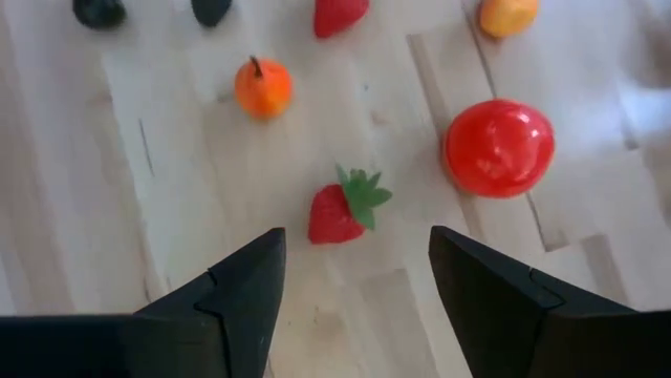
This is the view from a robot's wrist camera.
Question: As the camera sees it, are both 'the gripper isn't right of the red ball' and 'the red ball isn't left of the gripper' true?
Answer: yes

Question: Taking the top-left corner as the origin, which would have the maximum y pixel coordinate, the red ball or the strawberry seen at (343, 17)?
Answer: the red ball

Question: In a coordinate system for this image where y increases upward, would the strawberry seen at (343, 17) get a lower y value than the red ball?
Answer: no

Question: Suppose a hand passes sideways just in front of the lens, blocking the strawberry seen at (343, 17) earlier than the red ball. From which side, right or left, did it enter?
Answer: left

